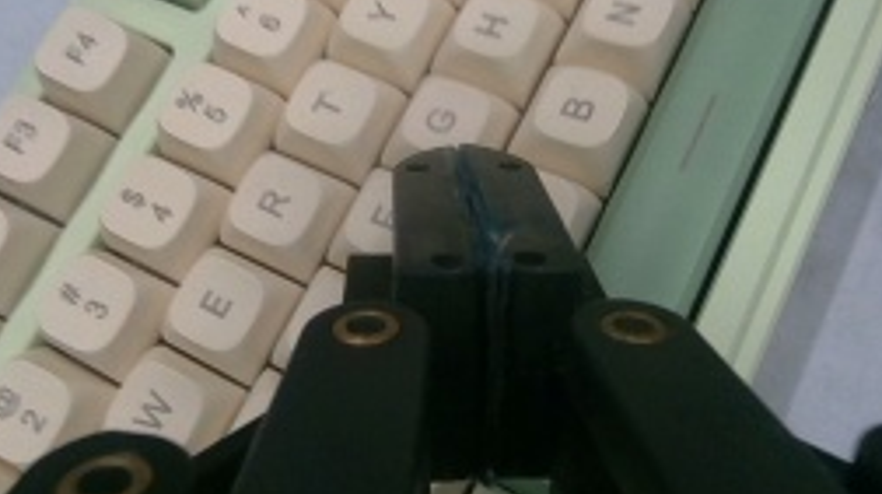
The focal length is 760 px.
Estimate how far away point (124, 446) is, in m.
0.066
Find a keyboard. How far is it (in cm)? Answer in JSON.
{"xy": [603, 8], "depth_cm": 12.4}
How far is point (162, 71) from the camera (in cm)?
14.0
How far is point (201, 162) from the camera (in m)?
0.128
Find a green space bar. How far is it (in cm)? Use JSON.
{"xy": [666, 218], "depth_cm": 11.1}
